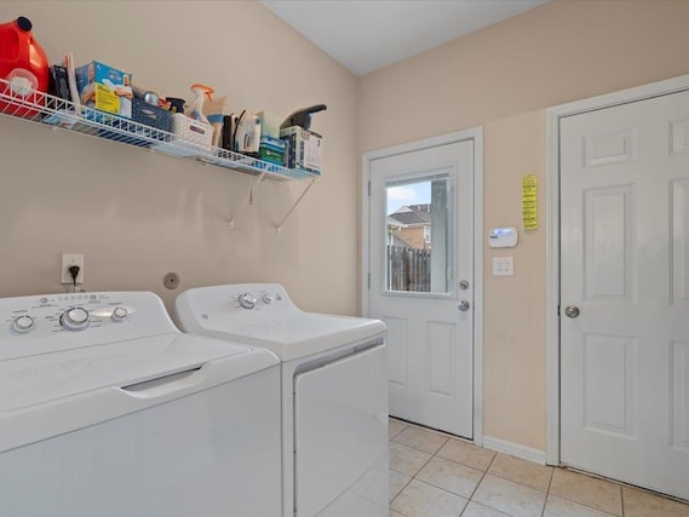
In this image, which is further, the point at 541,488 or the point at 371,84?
the point at 371,84

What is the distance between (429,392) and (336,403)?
5.06ft

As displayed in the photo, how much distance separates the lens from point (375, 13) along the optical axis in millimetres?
2260

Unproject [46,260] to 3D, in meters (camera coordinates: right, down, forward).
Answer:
(-1.05, 0.01, 1.27)

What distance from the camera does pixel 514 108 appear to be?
2.33m

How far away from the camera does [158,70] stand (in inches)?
63.1

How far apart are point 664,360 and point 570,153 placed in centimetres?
118

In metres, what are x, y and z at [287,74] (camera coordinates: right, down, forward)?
(-0.36, -1.16, 2.32)

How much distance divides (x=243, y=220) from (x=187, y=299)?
64cm

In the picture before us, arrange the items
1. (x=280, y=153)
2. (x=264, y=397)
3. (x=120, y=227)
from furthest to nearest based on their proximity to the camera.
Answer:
(x=280, y=153), (x=120, y=227), (x=264, y=397)

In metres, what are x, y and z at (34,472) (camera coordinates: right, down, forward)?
(-0.52, 0.36, 0.60)

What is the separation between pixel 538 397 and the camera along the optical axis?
2.23 m

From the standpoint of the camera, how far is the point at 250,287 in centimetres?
176

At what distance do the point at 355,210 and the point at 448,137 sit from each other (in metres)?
0.86

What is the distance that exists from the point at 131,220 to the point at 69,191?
237 mm

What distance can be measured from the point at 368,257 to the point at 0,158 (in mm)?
2227

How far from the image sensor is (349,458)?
136 cm

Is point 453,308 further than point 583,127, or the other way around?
point 453,308

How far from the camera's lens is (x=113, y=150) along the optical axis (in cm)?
145

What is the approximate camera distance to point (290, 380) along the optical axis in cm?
114

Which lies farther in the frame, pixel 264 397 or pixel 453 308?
pixel 453 308

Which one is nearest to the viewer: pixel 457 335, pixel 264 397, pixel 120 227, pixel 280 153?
pixel 264 397

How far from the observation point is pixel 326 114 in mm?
2657
